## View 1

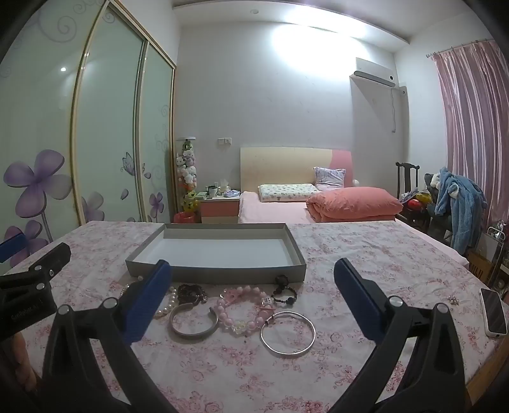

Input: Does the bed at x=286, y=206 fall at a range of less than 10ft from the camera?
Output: Yes.
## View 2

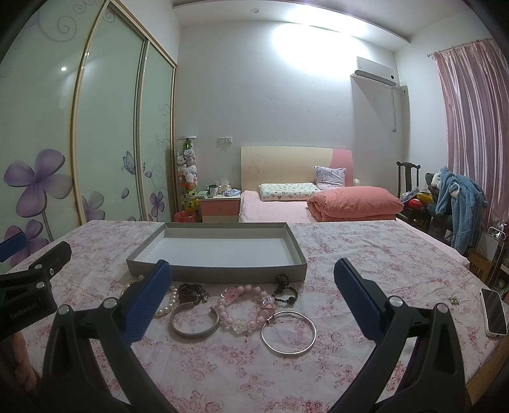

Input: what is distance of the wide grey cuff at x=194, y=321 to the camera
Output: Approx. 0.7ft.
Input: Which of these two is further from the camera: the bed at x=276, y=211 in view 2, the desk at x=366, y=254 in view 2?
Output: The bed.
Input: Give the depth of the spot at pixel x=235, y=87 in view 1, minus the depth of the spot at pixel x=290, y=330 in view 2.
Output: 6.4ft.
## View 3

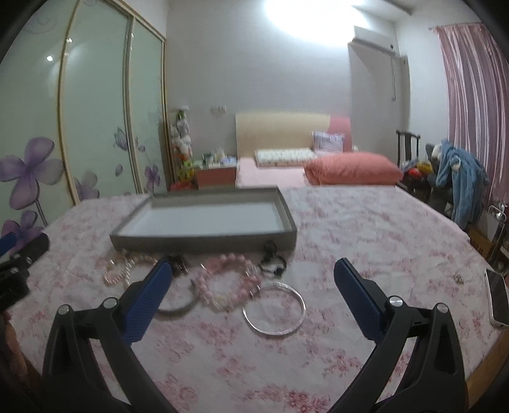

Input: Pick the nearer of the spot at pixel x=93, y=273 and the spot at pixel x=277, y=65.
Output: The spot at pixel x=93, y=273.
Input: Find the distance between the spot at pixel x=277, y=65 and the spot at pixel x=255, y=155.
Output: Approx. 4.0ft.
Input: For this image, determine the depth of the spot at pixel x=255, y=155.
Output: Approx. 7.6ft.
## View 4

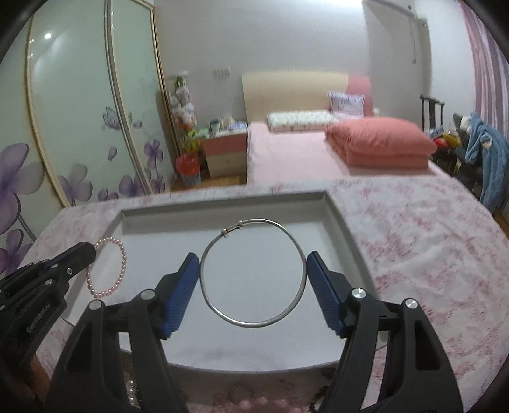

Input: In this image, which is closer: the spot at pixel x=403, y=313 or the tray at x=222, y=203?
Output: The spot at pixel x=403, y=313.
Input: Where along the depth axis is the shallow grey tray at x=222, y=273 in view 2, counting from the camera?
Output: Approx. 1.0ft.
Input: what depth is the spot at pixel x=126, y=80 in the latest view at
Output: Approx. 3.6ft.
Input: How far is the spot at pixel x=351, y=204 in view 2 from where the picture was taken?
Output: Approx. 4.1ft.
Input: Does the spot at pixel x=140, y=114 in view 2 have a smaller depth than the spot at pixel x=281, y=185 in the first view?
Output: Yes.
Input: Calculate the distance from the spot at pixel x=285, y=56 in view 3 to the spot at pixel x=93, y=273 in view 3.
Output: Approx. 8.8ft.
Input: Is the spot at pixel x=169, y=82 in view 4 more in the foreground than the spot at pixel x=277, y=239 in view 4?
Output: No.
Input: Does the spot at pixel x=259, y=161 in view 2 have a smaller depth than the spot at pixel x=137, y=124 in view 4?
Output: No.
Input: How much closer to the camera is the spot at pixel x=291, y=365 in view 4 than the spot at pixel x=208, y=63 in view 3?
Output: 5.8ft.
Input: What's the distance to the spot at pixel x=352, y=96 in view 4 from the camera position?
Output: Approx. 5.6ft.
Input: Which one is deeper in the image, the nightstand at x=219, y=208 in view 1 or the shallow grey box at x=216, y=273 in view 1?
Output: The nightstand.
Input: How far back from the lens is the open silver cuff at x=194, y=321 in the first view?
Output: Approx. 0.7ft.
